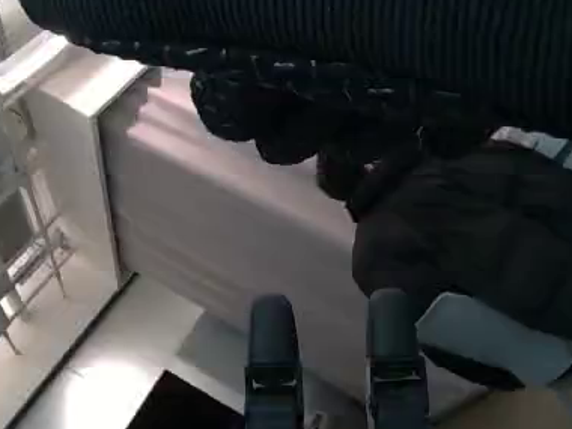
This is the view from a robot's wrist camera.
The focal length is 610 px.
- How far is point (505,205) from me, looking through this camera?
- ~41.6 in
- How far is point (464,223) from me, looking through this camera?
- ~41.4 in
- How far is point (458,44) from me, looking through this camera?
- ~2.7 in
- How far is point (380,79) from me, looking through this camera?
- ~2.9 in
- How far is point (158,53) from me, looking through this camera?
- ~3.4 in
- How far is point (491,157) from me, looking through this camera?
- ~44.9 in
